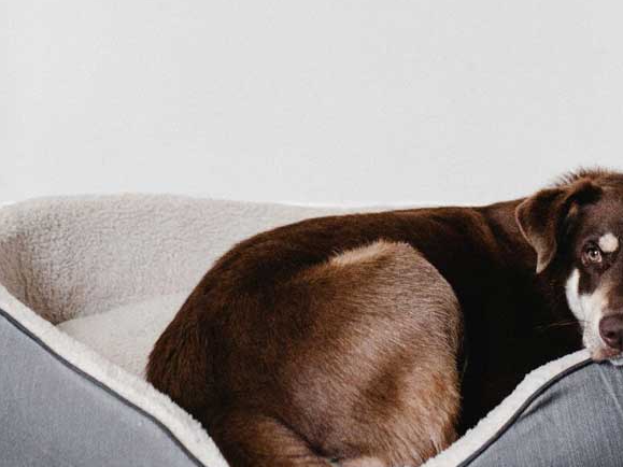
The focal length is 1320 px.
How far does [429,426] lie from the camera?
2.12 meters

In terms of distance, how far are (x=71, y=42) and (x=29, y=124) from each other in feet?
0.73

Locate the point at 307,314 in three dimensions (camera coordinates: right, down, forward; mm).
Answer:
(-6, 130, 2123)

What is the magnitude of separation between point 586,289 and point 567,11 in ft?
3.43

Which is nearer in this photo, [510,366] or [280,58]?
[510,366]

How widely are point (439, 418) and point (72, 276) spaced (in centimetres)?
113

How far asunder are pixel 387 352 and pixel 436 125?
1.15m

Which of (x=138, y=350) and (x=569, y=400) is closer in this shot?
(x=569, y=400)

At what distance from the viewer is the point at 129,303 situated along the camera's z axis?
3.00 metres

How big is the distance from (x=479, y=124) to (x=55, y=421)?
1396 mm

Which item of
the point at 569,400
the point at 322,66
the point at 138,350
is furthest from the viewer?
the point at 322,66

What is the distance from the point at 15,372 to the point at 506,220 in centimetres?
98

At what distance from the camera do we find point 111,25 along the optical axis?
3164mm

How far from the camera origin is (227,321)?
213cm

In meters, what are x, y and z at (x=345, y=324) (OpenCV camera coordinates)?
(0.06, 0.15, 2.11)

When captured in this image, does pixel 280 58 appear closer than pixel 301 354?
No

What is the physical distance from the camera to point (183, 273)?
120 inches

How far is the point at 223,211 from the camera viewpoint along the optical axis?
9.95 ft

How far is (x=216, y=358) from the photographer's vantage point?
6.85 feet

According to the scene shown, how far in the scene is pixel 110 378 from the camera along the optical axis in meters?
2.12

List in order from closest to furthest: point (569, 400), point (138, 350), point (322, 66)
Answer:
point (569, 400) < point (138, 350) < point (322, 66)

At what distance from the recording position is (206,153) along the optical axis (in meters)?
3.21

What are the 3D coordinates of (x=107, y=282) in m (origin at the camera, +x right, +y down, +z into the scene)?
(-0.46, 0.11, 3.03)
